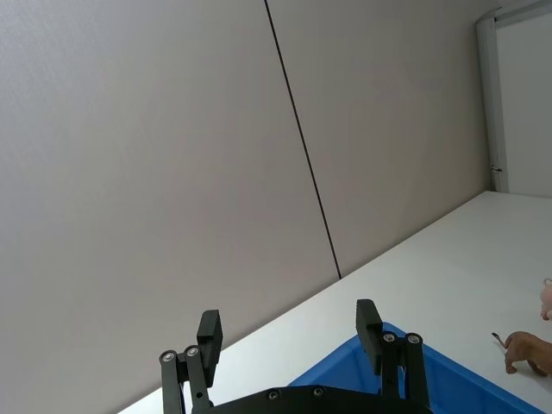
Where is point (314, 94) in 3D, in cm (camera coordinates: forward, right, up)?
(53.6, 5.8, 17.0)

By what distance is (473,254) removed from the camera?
567 millimetres

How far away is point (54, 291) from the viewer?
0.410 metres

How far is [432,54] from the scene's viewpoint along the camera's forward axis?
0.638m

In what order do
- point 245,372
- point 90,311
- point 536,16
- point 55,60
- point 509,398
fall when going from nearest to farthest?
point 509,398 < point 55,60 < point 90,311 < point 245,372 < point 536,16

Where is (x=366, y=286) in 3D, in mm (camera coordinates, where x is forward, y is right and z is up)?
(570, 149, -142)

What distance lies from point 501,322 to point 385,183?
29.2 cm

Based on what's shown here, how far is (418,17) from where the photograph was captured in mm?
608

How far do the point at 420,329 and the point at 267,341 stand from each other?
21.7cm

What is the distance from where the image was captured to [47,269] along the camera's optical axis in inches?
15.88

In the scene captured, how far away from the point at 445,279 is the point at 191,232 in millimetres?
395

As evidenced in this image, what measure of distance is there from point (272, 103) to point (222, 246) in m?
0.224

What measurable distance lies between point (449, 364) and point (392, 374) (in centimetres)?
20.2

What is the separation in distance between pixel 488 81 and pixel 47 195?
787 mm

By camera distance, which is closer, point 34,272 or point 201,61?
point 34,272

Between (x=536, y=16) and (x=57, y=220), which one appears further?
(x=536, y=16)

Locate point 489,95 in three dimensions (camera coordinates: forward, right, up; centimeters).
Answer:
(68.9, 43.3, 21.8)

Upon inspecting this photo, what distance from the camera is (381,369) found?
6.09 inches

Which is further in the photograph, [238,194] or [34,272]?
[238,194]

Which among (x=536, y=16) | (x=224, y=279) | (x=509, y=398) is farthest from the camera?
(x=536, y=16)

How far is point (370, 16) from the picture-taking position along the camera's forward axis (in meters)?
0.561

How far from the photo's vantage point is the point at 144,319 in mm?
466

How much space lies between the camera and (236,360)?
49.1 cm
